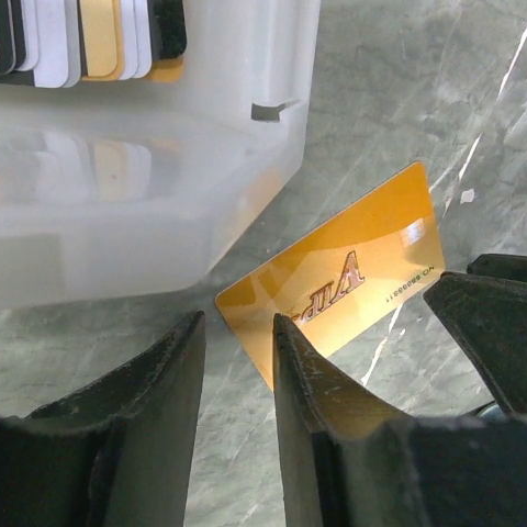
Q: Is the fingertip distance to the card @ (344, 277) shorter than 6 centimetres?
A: Yes.
